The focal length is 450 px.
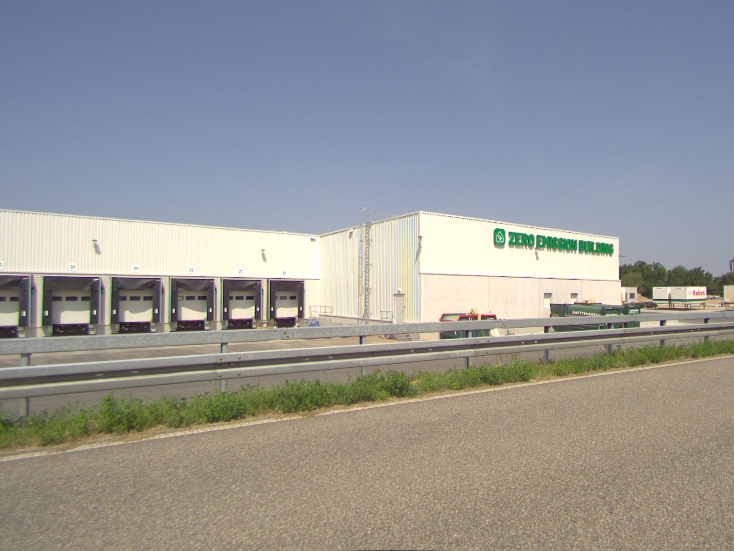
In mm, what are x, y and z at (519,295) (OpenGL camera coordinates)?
(12344, -1499, -35755)

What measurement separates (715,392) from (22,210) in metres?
39.8

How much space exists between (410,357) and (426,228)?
2503 cm

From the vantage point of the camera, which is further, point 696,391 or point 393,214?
point 393,214

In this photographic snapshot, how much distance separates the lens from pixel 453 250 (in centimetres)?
3228

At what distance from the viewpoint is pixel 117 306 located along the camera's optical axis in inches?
1413

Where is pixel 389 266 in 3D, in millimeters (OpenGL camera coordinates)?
(1710, 676, -33527)

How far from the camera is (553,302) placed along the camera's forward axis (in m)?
35.6

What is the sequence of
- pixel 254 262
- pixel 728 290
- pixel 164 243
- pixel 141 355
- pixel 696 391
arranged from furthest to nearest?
pixel 728 290, pixel 254 262, pixel 164 243, pixel 696 391, pixel 141 355

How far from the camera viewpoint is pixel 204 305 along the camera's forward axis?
3908cm

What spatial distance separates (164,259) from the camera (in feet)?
123

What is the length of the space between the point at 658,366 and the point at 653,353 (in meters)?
1.13

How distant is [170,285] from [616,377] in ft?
118

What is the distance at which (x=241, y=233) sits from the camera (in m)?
40.7

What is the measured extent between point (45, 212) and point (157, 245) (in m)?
7.39

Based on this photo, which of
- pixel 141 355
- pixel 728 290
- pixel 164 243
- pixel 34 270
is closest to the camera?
pixel 141 355

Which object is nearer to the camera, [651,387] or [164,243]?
[651,387]

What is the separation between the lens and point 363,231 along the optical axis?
36950 millimetres

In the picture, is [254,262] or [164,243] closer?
[164,243]

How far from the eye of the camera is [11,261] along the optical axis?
32.6 metres

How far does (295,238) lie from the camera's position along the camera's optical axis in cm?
4330

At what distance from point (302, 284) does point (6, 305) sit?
21197 mm

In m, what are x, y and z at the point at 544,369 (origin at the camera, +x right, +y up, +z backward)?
(2.99, -1.52, -7.41)
